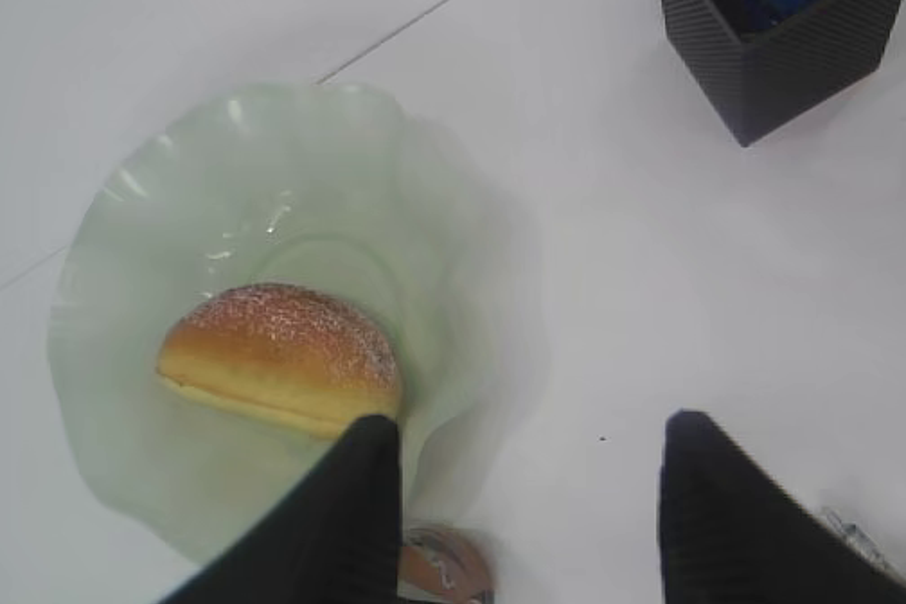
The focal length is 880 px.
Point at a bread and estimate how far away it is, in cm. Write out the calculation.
Position in the image: (284, 355)
Edges: (176, 324), (401, 387)
Apparent size = sqrt((401 - 176)^2 + (387 - 324)^2) = 234 px
Physical size: about 10.5 cm
Distance from the camera = focal length * physical size / apparent size = 880 * 10.5 / 234 = 39.5 cm
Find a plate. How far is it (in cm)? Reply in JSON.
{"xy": [304, 184], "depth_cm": 44.8}
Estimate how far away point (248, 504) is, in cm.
40.0
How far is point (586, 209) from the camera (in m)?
0.43
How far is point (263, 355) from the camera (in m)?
0.38
